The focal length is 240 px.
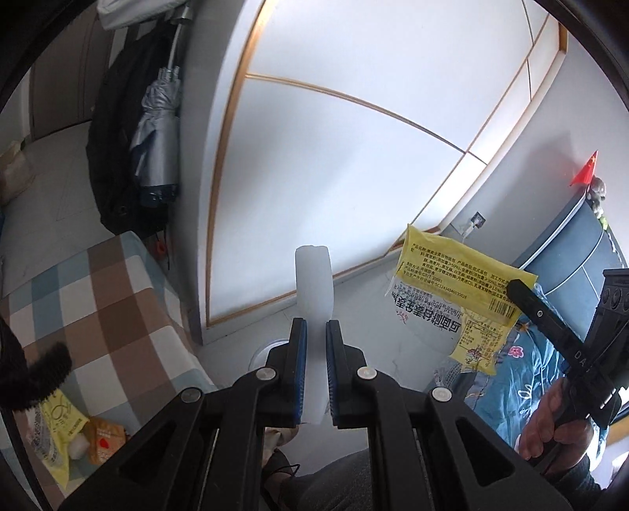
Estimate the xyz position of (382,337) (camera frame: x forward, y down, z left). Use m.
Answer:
(0.894, 0.271, -0.268)

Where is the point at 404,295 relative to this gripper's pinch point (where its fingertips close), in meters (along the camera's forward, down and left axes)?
(0.075, -0.010, -0.082)

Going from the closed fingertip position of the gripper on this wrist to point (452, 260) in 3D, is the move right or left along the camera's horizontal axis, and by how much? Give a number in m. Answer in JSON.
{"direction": "right", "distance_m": 0.118}

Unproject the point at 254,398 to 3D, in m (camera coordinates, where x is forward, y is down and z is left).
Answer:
(0.063, 0.039, 0.017)

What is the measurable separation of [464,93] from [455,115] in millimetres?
68

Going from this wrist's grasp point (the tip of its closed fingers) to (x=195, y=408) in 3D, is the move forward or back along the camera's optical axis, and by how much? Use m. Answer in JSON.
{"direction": "back", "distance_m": 0.074}

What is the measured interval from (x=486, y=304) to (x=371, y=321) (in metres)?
0.79

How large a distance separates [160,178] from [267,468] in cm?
64.5

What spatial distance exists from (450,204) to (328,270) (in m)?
1.40

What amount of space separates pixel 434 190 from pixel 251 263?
665 millimetres

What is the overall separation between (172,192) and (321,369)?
36.4 cm

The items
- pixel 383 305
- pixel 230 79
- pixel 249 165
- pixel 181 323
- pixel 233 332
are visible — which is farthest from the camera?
pixel 383 305

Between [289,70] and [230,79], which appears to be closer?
[230,79]

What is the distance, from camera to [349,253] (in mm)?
742

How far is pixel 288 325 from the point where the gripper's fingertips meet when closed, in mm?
689

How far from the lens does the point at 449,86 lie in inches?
12.82

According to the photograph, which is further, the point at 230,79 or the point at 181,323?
the point at 181,323

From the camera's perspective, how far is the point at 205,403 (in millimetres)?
63

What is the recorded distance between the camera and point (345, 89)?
24.8 cm

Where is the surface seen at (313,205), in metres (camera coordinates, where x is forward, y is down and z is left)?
(0.428, -0.113, -0.001)

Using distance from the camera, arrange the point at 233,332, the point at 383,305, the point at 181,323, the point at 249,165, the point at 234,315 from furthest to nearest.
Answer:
the point at 383,305, the point at 233,332, the point at 234,315, the point at 181,323, the point at 249,165

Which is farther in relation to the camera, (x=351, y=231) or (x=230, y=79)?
(x=351, y=231)

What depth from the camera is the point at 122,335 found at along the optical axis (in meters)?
0.22

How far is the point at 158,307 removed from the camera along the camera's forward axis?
26.3 cm

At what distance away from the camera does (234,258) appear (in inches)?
16.29

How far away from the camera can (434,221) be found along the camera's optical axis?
1.24 meters

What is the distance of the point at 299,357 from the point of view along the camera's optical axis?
0.274 ft
